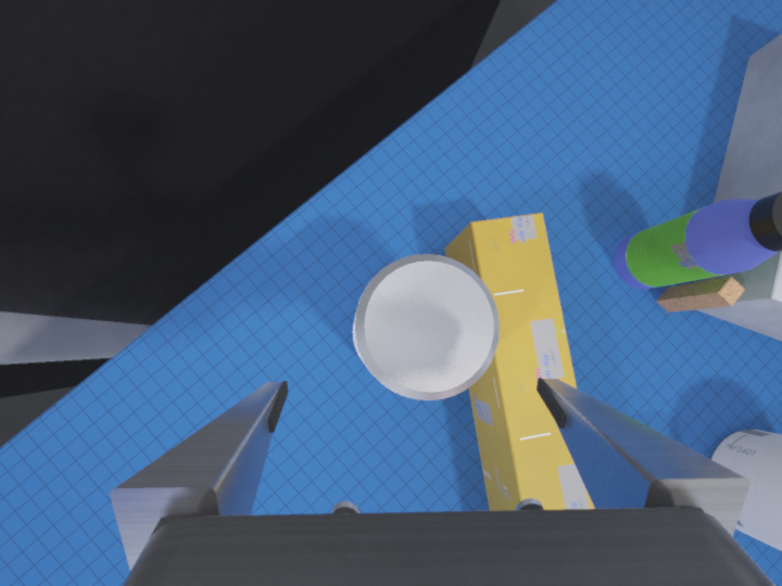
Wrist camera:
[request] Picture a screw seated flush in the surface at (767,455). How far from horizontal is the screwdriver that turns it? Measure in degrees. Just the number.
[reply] 0
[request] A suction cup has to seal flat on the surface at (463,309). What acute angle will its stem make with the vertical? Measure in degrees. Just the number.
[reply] 0
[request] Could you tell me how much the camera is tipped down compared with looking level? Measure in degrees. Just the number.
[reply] 82
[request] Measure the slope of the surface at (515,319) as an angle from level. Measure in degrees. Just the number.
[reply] 0
